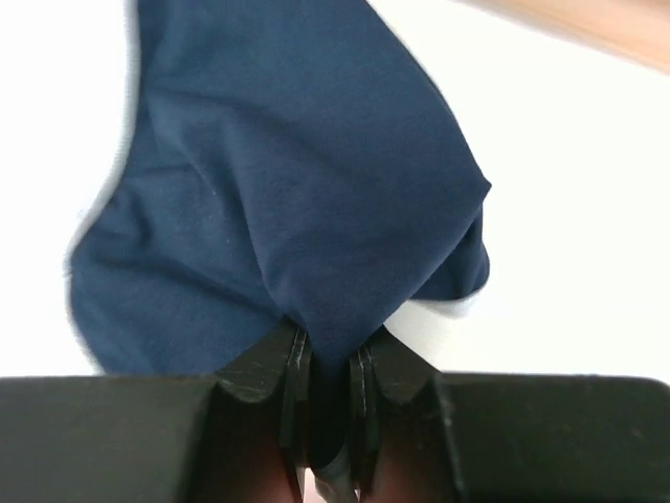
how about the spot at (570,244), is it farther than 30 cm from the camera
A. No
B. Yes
A
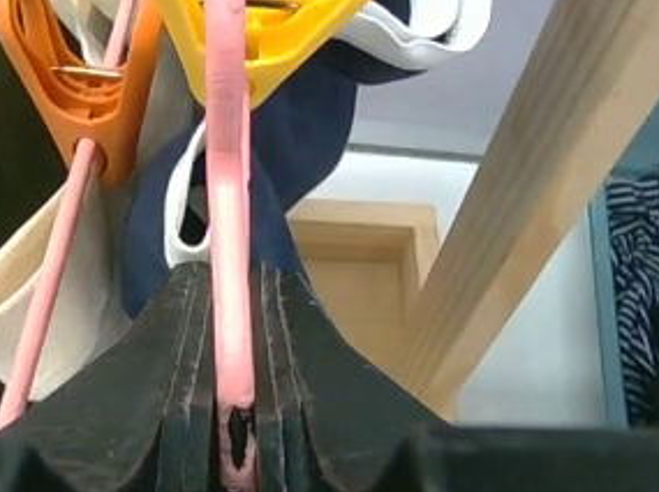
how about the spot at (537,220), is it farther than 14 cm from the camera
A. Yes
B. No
A
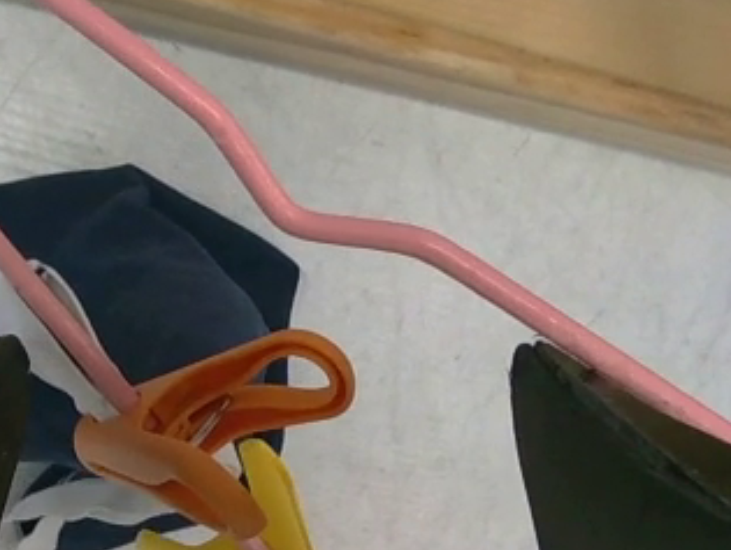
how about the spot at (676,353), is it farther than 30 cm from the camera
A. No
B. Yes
B
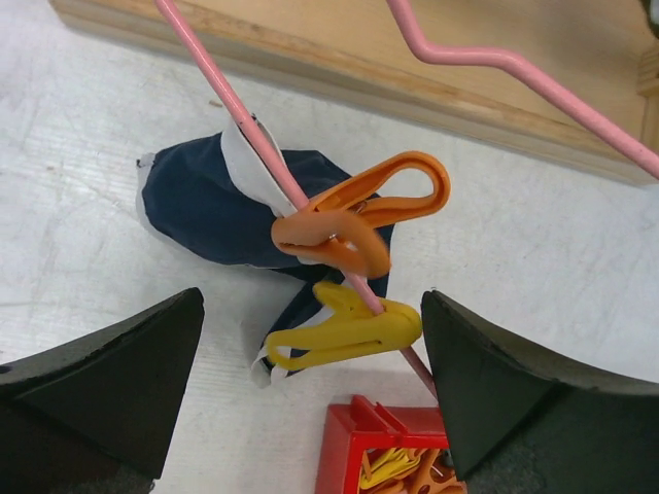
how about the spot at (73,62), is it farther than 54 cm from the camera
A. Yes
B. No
B
